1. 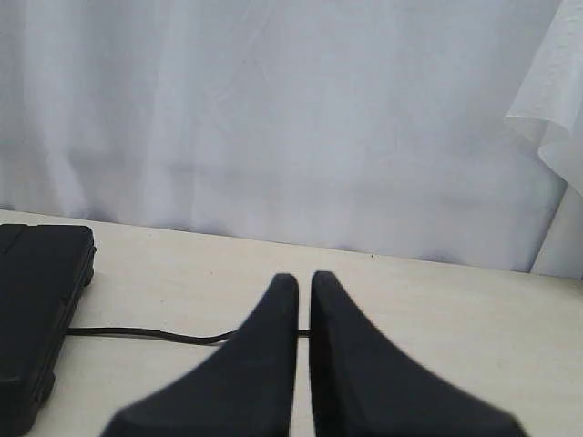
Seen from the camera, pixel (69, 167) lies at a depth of 694 mm.
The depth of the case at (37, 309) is 389 mm.
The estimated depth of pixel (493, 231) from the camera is 705 mm.
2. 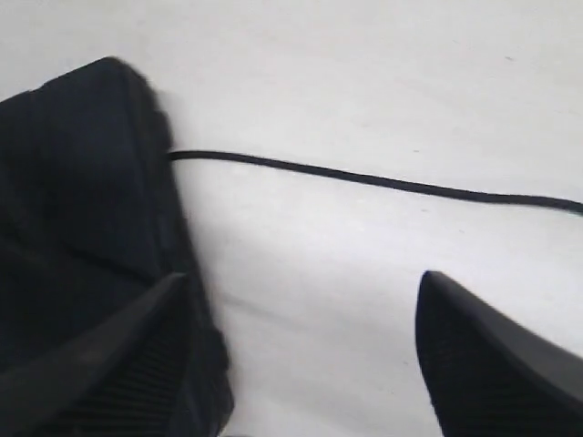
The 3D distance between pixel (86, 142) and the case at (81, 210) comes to 47 mm.
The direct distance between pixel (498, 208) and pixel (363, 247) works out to 95 mm.
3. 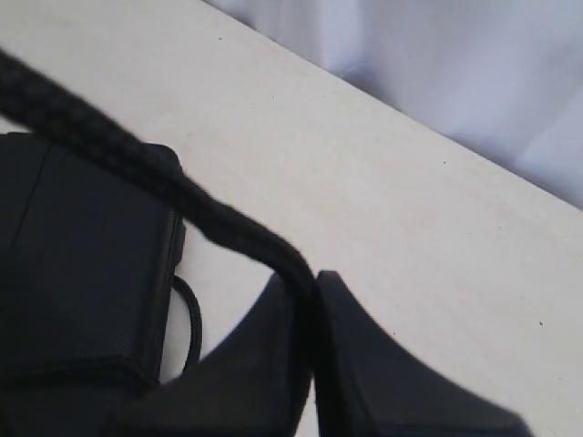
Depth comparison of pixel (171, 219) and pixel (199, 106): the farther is pixel (199, 106).
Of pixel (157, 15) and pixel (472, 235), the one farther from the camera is pixel (157, 15).
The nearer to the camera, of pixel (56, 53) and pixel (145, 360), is pixel (145, 360).
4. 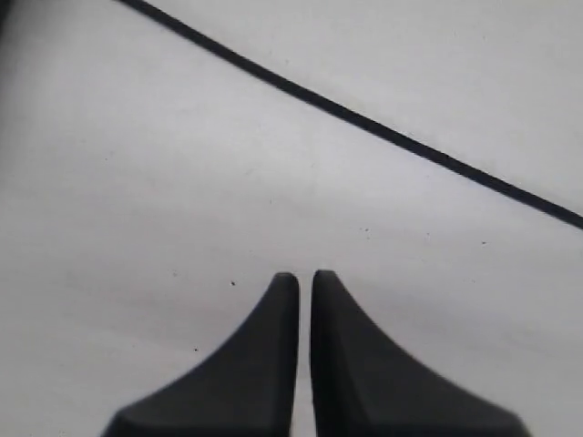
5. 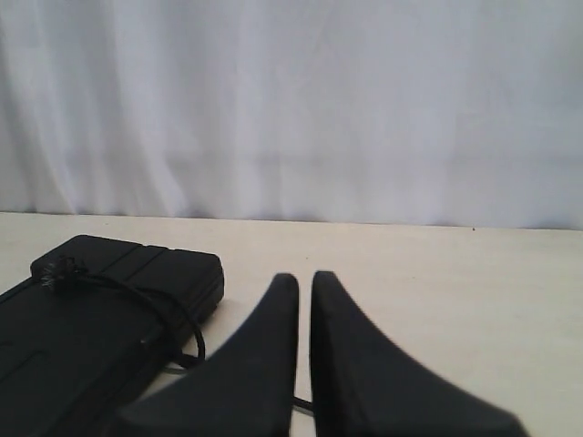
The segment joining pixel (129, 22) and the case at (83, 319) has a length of 429 mm.
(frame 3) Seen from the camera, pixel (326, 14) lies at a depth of 392 mm.
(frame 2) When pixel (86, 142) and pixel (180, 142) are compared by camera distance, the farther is pixel (180, 142).
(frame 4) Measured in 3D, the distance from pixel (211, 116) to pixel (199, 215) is 57 mm.
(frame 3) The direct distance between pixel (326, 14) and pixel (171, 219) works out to 241 mm.
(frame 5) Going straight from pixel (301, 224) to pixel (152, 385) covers 378 mm.
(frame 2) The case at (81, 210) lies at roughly 299 mm from the camera.
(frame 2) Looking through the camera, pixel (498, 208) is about 309 mm away.
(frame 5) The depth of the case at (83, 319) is 413 mm.
